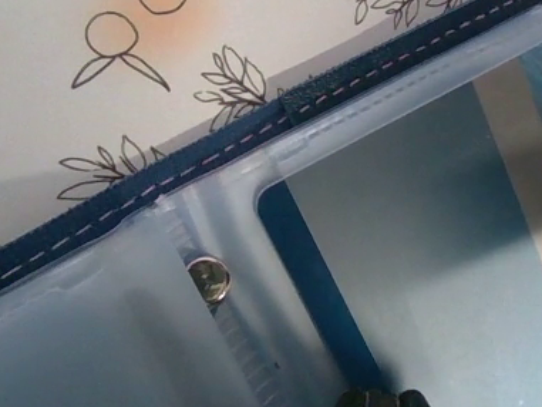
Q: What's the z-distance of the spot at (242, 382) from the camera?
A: 8.9 centimetres
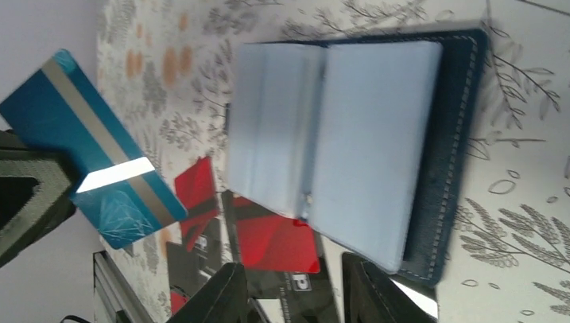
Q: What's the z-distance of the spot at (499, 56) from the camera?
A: 12.0 centimetres
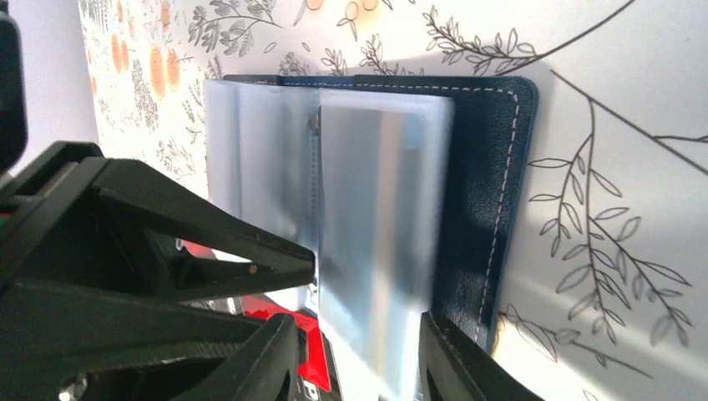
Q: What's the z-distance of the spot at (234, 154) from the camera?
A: 16.4 centimetres
